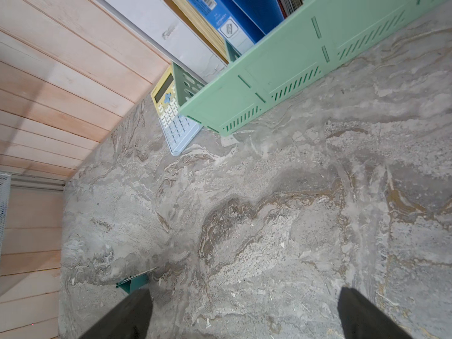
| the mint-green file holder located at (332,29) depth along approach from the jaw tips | 0.17 m. |
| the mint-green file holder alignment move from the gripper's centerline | 0.08 m right, then 0.12 m up. |
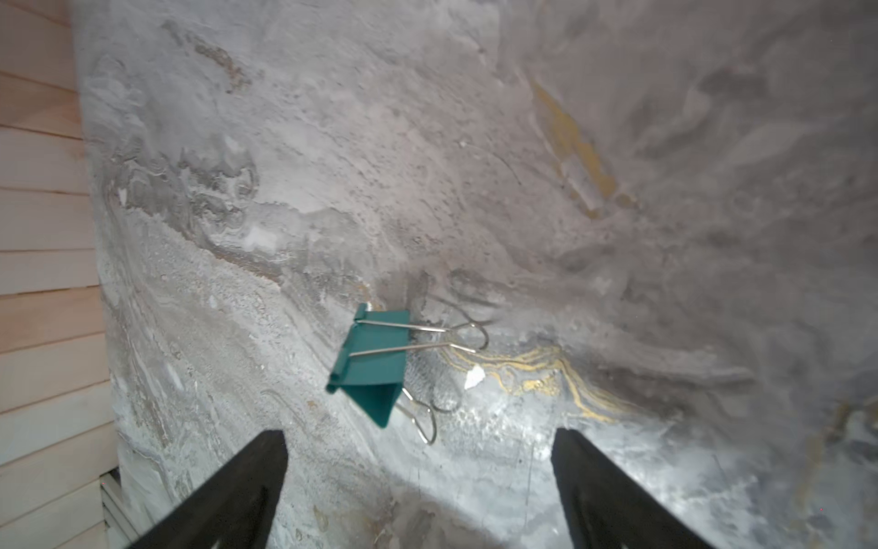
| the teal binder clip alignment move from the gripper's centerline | 0.02 m left, then 0.01 m up. |
